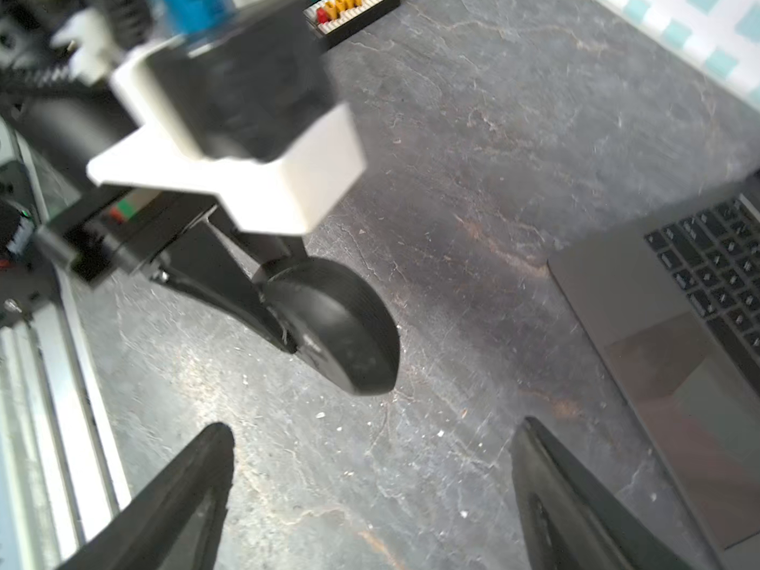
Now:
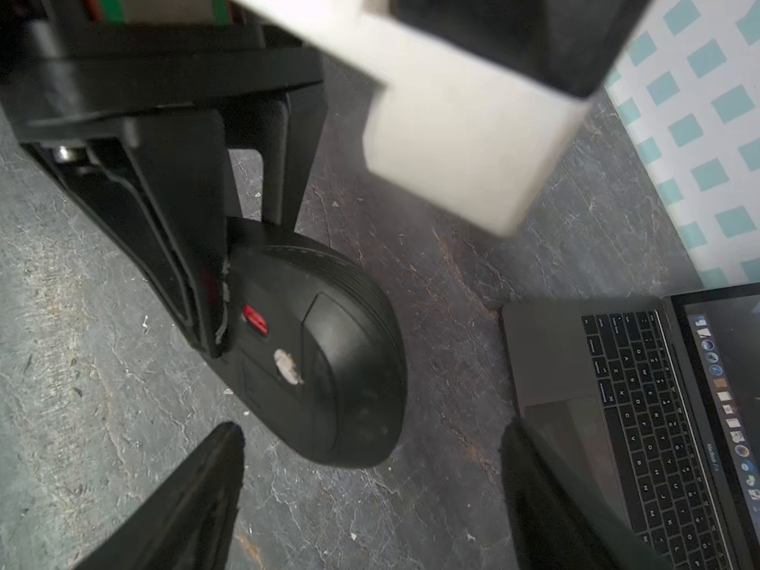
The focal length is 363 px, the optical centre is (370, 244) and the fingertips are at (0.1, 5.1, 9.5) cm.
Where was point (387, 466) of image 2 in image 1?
[475, 442]
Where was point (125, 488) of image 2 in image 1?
[265, 511]
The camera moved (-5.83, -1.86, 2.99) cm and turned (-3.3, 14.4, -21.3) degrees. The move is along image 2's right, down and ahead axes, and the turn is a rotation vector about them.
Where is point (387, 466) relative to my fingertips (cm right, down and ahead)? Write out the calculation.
Same point in image 1: (475, 442)
Lens distortion: small, but non-square pixels can throw off triangulation
Depth ~ 27.9 cm
Right of the camera ~ 1.3 cm
Down from the camera ~ 15.9 cm
Offset = (right, down, depth) - fingertips = (1.3, 15.9, 27.9) - (0.1, 5.1, 9.5) = (1.2, 10.8, 18.4) cm
Between the fingers? no
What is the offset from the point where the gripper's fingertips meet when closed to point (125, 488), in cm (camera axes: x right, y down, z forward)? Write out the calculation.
Same point in image 1: (265, 511)
Lens distortion: small, but non-square pixels can throw off triangulation
Depth ~ 22.9 cm
Right of the camera ~ -15.5 cm
Down from the camera ~ 14.4 cm
Offset = (right, down, depth) - fingertips = (-15.5, 14.4, 22.9) - (0.1, 5.1, 9.5) = (-15.6, 9.3, 13.4) cm
Between the fingers? no
